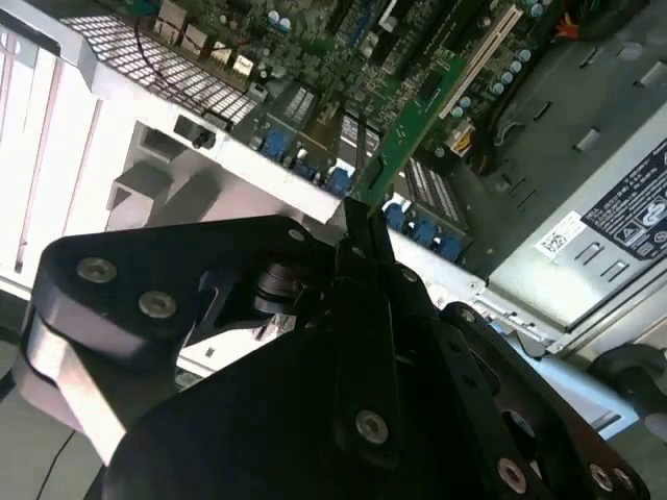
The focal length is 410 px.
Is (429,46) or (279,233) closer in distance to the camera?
(279,233)

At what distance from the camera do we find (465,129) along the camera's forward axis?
0.313 metres

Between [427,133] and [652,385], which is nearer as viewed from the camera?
[427,133]

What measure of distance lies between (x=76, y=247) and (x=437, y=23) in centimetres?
29.7

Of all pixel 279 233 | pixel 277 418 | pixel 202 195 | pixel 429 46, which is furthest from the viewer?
pixel 202 195

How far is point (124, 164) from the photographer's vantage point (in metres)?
0.388

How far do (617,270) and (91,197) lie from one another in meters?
0.446

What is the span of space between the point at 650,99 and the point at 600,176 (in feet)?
0.130

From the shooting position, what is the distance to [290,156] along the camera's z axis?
24.1 cm

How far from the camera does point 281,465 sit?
0.199ft

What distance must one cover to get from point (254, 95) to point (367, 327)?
0.257 metres

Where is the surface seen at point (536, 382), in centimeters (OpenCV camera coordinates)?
(5.1, 3.4, 10.3)

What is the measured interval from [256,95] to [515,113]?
0.622 feet

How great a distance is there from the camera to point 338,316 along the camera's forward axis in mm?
87

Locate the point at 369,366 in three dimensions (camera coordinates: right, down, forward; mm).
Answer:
(7, 22, 77)

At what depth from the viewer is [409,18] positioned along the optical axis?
11.57 inches

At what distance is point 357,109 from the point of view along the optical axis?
0.333 meters

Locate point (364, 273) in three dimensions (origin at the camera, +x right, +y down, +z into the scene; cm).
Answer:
(0.9, 0.7, 11.6)

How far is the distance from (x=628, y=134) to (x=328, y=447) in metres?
0.206

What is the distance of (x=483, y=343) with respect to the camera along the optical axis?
0.374 ft

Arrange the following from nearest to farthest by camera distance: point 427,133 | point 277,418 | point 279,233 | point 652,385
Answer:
point 277,418 < point 279,233 < point 427,133 < point 652,385

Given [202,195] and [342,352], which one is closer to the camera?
[342,352]

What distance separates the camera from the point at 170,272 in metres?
0.083
